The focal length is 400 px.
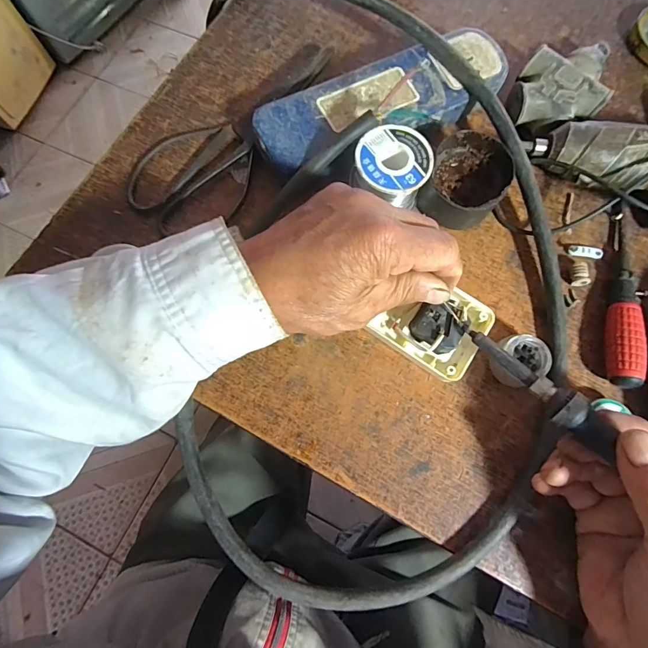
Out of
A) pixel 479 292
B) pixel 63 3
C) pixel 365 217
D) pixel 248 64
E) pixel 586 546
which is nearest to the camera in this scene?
pixel 365 217

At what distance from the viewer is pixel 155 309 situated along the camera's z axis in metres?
0.20

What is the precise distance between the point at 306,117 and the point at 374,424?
0.23 metres

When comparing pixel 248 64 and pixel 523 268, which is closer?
pixel 523 268

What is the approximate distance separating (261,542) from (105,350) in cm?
37.8

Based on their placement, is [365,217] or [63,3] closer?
[365,217]

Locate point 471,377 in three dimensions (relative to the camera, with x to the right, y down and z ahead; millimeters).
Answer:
(104, 37, 280)

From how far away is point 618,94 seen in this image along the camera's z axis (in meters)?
0.34

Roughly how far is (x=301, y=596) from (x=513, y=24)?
0.49 metres

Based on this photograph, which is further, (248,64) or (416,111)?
(248,64)

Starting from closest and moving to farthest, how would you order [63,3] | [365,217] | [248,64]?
[365,217]
[248,64]
[63,3]

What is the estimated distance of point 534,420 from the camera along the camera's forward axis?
272mm

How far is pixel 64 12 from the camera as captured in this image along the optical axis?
4.134 ft

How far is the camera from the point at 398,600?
239 millimetres

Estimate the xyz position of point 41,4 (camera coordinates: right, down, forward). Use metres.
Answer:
(-0.852, -0.962, 1.172)

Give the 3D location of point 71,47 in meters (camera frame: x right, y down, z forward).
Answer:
(-0.799, -0.875, 1.231)

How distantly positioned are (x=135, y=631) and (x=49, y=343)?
320 mm

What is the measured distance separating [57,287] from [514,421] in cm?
29.4

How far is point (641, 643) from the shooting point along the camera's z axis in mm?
197

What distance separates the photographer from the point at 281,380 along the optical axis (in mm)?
276

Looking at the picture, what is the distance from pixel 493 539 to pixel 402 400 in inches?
3.88

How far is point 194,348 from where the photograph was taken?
21.2 cm

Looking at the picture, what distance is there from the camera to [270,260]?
21.0 centimetres
